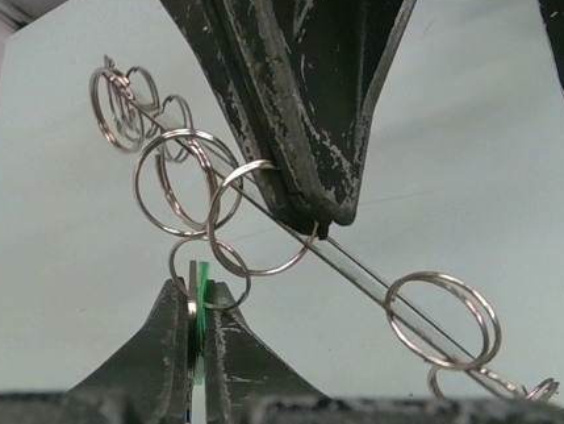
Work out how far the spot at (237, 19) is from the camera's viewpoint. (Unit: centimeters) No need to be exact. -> 11
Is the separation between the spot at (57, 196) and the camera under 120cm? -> Yes
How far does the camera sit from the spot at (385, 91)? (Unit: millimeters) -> 499
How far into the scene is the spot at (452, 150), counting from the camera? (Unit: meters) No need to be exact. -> 0.45
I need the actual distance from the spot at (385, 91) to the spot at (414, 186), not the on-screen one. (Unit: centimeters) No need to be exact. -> 9
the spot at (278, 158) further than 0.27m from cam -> No
